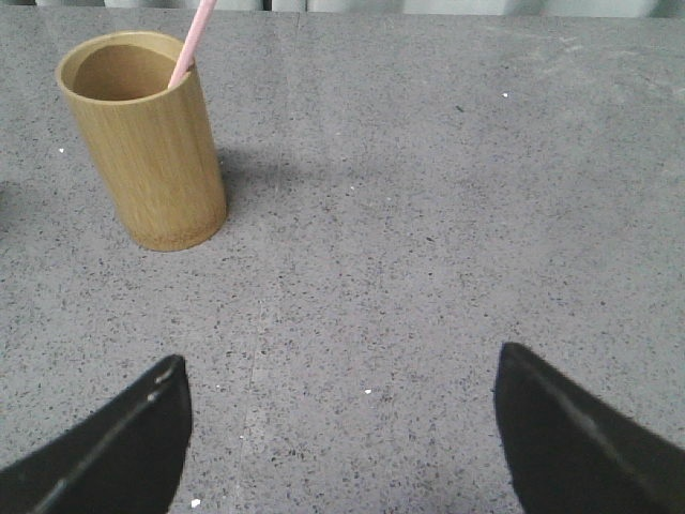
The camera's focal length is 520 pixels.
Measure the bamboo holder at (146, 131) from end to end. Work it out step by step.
True size ≈ 14.7 cm
Opposite edges: (108, 35), (202, 241)
Size in pixels = √((202 - 108)² + (241 - 35)²) = 226 px
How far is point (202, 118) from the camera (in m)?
0.33
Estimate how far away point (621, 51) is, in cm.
57.3
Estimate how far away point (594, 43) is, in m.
0.58
